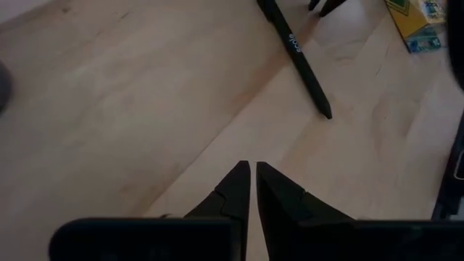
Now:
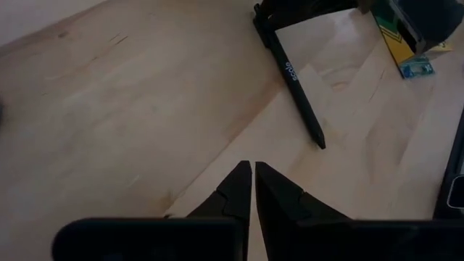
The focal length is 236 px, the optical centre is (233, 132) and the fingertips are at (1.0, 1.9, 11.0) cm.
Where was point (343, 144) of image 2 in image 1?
[350, 116]
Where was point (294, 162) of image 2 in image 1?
[299, 135]
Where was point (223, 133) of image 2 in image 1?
[226, 109]
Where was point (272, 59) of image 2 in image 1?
[274, 31]
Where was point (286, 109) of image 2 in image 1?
[291, 83]
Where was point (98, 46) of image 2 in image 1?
[101, 21]
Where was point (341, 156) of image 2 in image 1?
[348, 128]
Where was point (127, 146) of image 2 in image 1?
[131, 120]
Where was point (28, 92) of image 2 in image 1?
[34, 66]
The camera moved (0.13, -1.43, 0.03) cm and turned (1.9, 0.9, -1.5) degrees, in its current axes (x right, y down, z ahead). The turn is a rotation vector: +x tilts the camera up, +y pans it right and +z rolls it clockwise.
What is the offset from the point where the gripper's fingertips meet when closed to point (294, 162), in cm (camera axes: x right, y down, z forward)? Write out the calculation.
Same point in image 1: (299, 135)
Lens distortion: small
With the camera's turn undone = (299, 135) rotated by (-1.9, -0.9, 1.5) degrees = (295, 144)
Parallax in y = 144 - 162 = -18 px
Pixels from centre = 144 - 132 = 12 px
Depth = (focal length * move down - pixels from centre * move ahead) / parallax = (236 * (-1.43) - 12 * 0.03) / (-18) = (-337.48 - 0.36) / (-18) = -337.84 / (-18) = 18.8 cm
Right of the camera = (x - centre x) * depth / focal length = (294 - 233) * 18.8 / 236 = 4.9 cm
Down from the camera = (y - centre y) * depth / focal length = (162 - 132) * 18.8 / 236 = 2.4 cm
From the fingertips = (right, down, depth) - fingertips = (4.9, 2.4, 18.8) - (1.0, 1.9, 11.0) = (3.9, 0.5, 7.8) cm
Between the fingers? no
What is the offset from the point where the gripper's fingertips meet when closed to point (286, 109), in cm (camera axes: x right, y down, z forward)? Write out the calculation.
Same point in image 1: (291, 83)
Lens distortion: small, but the shift is too small to rely on once the turn is undone
Depth by eye: about 20.4 cm
Right of the camera = (x - centre x) * depth / focal length = (286 - 233) * 20.4 / 236 = 4.6 cm
Down from the camera = (y - centre y) * depth / focal length = (109 - 132) * 20.4 / 236 = -2.0 cm
From the fingertips = (right, down, depth) - fingertips = (4.6, -2.0, 20.4) - (1.0, 1.9, 11.0) = (3.6, -3.9, 9.4) cm
Between the fingers? no
